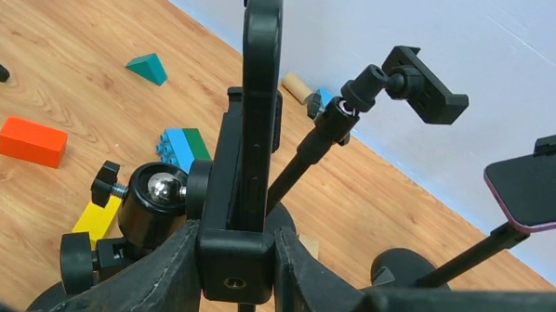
Relative to the gripper, the orange-red block at pixel (32, 142) is on the left.
Relative to the gripper, the yellow block at pixel (97, 217) is on the left.
In camera coordinates, the orange-red block at pixel (32, 142) has a depth of 34 cm.
The camera's distance to the yellow block at pixel (97, 217) comes out to 34 cm.
